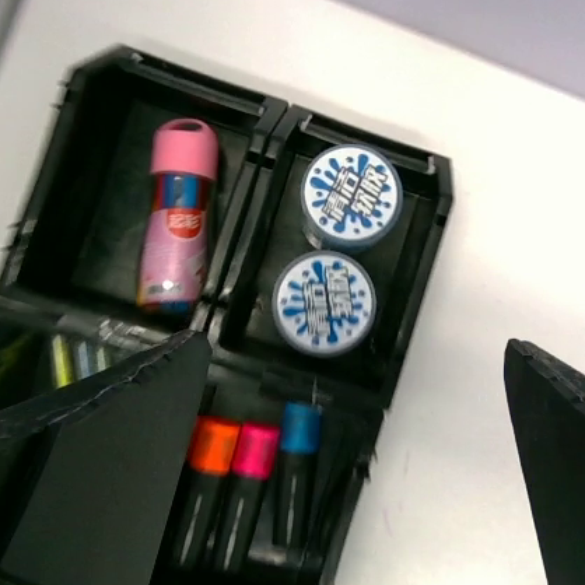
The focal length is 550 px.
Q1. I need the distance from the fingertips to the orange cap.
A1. Estimated at 26.7 cm.

